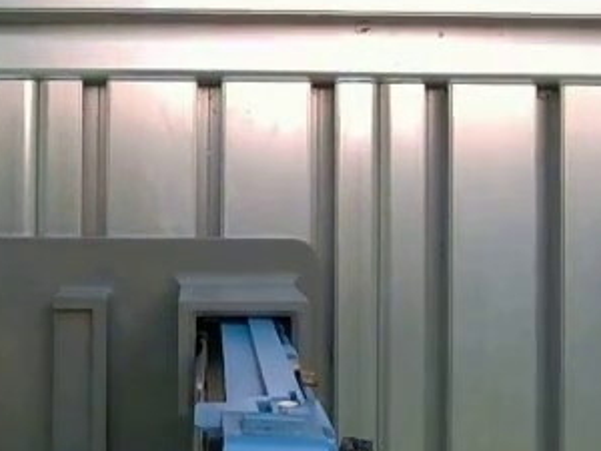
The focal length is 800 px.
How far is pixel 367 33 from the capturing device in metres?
0.28

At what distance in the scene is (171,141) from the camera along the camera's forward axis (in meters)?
0.27

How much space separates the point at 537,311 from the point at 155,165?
0.14 meters

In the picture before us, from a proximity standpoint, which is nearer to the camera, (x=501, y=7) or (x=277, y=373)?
(x=277, y=373)

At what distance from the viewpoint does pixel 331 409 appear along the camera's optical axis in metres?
0.28

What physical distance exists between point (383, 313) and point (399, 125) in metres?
0.07

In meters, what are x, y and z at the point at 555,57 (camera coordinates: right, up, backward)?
(0.090, 0.060, -0.287)

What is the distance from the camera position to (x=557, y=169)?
0.29 metres

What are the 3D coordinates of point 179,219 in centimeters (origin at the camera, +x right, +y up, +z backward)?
(-4.2, 0.2, -27.2)

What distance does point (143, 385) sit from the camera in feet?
0.87

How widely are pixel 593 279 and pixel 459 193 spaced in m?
0.06

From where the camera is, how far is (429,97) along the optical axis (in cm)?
28.4

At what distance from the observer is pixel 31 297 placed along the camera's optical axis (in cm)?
25.8

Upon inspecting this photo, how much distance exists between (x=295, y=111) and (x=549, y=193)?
95mm

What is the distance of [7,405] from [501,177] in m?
0.19

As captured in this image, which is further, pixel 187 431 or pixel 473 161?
pixel 473 161

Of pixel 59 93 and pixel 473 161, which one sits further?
pixel 473 161

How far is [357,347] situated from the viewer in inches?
11.15

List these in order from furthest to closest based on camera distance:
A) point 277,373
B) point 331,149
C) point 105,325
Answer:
point 331,149
point 105,325
point 277,373

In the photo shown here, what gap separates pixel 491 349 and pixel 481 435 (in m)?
0.03

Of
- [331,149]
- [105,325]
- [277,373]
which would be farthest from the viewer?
[331,149]

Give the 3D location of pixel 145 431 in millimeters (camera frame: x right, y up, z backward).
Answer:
(-52, -68, -265)

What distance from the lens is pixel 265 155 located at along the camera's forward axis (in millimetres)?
275
